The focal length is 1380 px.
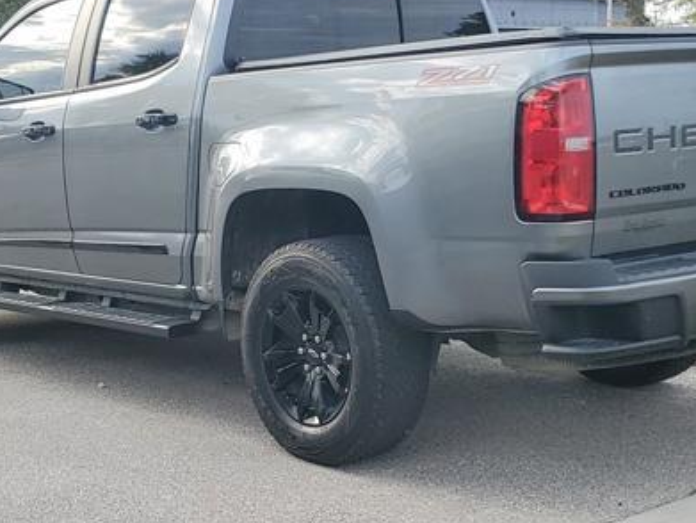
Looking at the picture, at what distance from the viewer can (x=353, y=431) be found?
5194mm

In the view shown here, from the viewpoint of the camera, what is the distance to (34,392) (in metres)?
6.80

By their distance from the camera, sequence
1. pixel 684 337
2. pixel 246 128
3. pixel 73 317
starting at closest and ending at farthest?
pixel 684 337 → pixel 246 128 → pixel 73 317

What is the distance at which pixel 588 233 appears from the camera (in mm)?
4564

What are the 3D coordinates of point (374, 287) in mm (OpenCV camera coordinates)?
(100, 96, 5150)

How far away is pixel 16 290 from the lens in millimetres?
7393

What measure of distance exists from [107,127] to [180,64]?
0.52m

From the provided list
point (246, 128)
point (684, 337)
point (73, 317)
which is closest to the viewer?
point (684, 337)

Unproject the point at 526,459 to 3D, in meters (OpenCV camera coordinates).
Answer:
(0.70, 0.78, 5.48)

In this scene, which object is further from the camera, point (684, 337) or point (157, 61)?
point (157, 61)

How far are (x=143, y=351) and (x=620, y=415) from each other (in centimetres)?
286

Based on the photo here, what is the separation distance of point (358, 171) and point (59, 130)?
2.13m

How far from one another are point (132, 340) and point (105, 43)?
2120 millimetres

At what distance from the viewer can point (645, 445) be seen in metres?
5.62

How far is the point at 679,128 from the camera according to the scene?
4.75 meters

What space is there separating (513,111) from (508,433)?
1802 millimetres

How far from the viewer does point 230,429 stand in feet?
19.7

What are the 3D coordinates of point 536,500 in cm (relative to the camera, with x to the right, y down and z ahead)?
(68, 86, 499)

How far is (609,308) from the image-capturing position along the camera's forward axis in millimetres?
4575

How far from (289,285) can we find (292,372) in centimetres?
38

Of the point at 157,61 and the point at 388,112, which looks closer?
the point at 388,112

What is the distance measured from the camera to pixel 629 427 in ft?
19.3
